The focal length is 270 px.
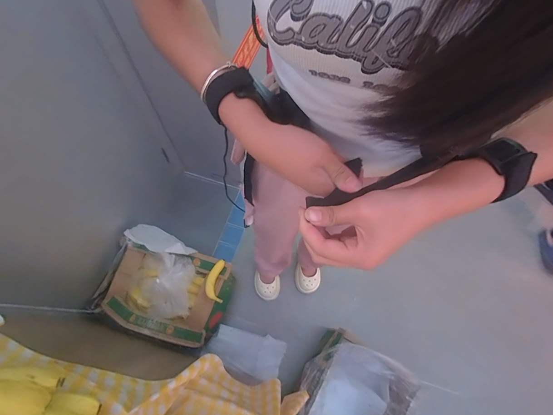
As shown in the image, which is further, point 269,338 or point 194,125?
point 194,125

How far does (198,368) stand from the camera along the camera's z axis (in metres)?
0.591

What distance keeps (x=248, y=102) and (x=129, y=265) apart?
1.044m

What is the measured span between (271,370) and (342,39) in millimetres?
1181

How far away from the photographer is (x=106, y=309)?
1.021 meters

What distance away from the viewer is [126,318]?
1014 mm

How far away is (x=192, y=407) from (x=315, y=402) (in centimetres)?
48.1

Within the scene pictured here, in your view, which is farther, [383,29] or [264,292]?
[264,292]

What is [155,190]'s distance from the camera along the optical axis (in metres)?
1.338

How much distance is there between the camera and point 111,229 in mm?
1149

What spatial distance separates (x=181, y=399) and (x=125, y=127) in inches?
38.46

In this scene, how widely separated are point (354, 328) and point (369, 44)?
1.380 metres

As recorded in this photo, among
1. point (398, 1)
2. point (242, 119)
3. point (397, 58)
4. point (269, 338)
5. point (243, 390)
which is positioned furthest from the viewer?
point (269, 338)

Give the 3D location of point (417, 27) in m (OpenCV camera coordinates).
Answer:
(0.085, -0.108, 0.160)

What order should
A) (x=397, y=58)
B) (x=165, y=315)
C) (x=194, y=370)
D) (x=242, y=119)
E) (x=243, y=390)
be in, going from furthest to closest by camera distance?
(x=165, y=315) → (x=243, y=390) → (x=194, y=370) → (x=242, y=119) → (x=397, y=58)

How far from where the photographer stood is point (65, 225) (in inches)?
37.94

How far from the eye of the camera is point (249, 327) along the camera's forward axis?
1.183 m

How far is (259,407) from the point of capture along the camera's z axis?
659mm

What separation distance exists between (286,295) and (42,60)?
1235 mm

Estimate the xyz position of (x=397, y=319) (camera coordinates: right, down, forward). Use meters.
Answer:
(0.631, 0.588, 1.398)

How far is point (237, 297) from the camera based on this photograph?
122.8 cm

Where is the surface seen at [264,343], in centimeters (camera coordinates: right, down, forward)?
(-5.4, 58.5, 114.8)

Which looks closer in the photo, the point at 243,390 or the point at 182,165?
the point at 243,390
